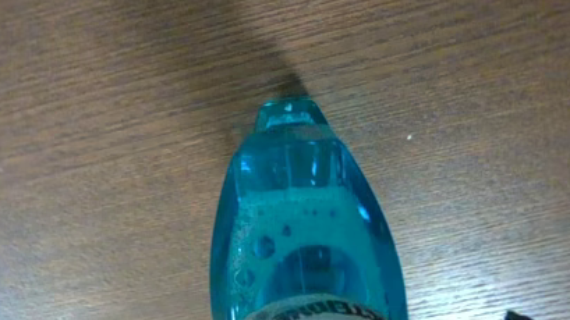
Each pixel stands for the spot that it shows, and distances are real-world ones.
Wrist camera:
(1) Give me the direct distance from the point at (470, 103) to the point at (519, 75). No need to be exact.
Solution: 2 centimeters.
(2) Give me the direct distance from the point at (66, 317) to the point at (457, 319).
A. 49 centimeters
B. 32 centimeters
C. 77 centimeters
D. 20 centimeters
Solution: D.
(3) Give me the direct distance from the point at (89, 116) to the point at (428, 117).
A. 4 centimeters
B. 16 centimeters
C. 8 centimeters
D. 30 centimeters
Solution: B.
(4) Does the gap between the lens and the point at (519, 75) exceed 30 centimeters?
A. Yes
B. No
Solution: B.
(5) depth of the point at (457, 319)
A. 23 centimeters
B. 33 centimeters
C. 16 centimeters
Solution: A.
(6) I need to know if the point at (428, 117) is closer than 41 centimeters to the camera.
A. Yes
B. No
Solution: A.
